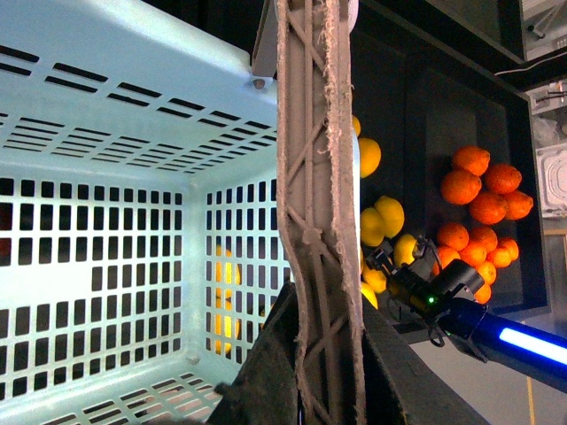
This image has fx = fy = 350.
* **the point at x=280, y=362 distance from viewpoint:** 6.5 centimetres.
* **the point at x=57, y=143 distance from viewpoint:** 25.8 centimetres.
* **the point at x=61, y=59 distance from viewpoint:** 15.6 centimetres.
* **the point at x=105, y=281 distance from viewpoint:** 32.5 centimetres.
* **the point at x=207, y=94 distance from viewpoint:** 19.5 centimetres.
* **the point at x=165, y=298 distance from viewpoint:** 35.9 centimetres.
